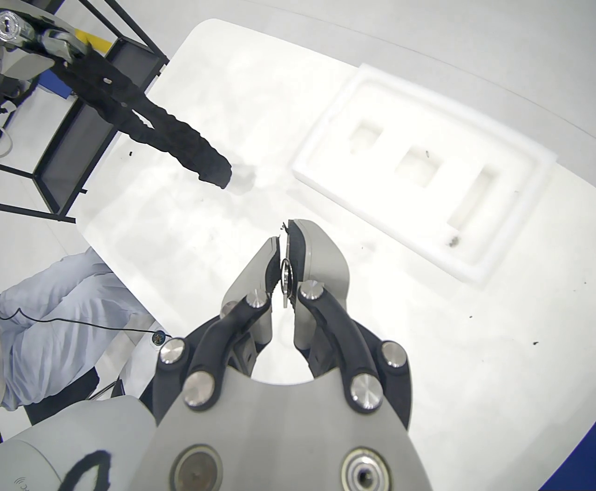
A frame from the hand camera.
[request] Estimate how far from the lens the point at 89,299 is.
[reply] Close to 23.6 in.
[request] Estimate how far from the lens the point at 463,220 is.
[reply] Close to 11.6 in.
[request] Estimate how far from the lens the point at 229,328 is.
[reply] Close to 3.0 in.
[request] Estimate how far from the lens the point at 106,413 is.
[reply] Close to 14.0 in.
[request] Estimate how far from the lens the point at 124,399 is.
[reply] Close to 16.0 in.
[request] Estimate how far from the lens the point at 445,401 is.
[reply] Close to 11.8 in.
